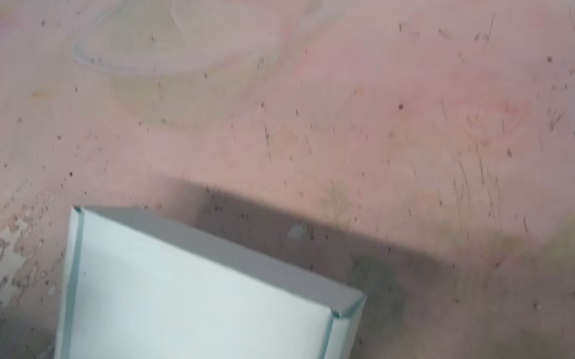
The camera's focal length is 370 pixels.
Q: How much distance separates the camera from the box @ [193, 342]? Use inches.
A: 6.9 in, roughly.
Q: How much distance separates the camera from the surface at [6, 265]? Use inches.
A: 12.4 in, roughly.
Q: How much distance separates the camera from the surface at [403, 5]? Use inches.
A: 11.7 in, roughly.
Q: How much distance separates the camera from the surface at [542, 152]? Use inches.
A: 8.6 in, roughly.
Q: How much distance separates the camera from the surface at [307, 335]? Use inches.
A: 5.8 in, roughly.
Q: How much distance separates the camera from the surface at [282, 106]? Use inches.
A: 11.6 in, roughly.
